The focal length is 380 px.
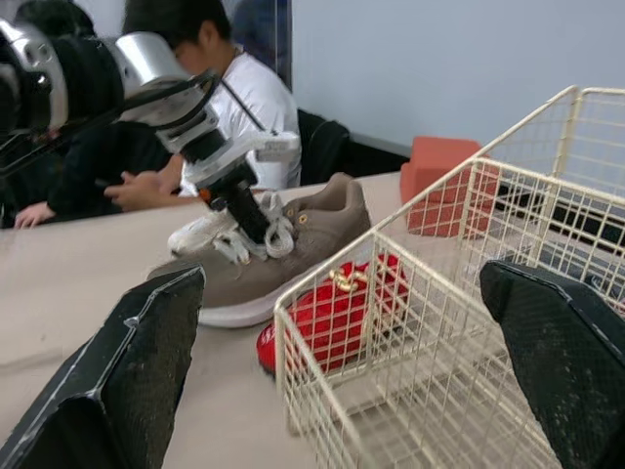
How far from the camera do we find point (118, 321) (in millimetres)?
67

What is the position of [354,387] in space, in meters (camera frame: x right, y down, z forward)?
(0.030, 0.106, 0.271)

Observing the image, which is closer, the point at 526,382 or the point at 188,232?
the point at 526,382

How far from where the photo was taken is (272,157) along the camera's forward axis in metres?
0.352

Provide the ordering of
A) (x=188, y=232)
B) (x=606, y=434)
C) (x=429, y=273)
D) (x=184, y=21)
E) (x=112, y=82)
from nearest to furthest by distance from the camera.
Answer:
1. (x=606, y=434)
2. (x=429, y=273)
3. (x=112, y=82)
4. (x=188, y=232)
5. (x=184, y=21)

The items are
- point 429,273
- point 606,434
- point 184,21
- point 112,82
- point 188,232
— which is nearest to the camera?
point 606,434

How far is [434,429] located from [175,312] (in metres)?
0.236

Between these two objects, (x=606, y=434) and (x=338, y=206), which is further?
(x=338, y=206)

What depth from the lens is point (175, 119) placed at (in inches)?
12.27

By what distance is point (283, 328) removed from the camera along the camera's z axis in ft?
0.706

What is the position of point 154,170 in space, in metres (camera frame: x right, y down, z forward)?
(-0.417, -0.180, 1.015)

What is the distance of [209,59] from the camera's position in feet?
2.862

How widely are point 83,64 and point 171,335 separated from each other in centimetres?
24.9

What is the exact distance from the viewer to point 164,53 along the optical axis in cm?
29.3

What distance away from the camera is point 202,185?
34.3 centimetres

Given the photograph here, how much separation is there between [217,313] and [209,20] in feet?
2.511

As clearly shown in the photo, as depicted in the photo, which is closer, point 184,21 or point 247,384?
point 247,384

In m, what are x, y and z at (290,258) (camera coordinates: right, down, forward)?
(-0.020, 0.019, 0.354)

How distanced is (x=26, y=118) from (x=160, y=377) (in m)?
0.242

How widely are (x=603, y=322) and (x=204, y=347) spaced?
0.313 meters

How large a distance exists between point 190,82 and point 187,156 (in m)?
0.067

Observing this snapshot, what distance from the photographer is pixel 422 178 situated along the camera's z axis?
51.3cm

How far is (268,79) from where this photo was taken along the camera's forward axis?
0.870 metres
